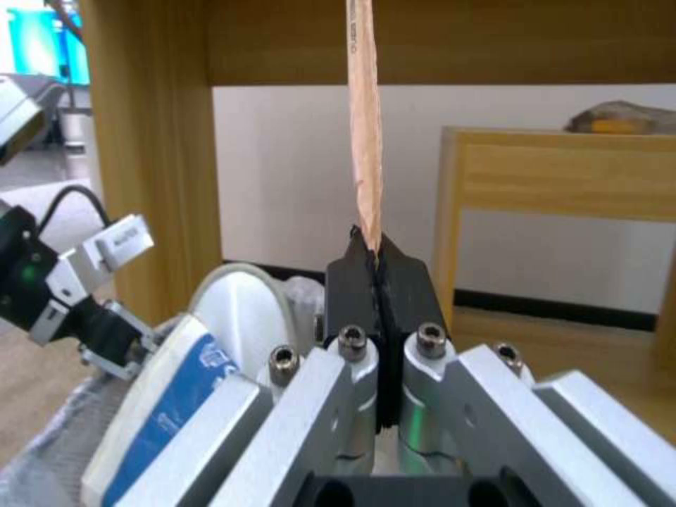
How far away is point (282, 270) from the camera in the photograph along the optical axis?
1.288 meters

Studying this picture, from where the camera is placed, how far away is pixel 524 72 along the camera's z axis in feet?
2.619
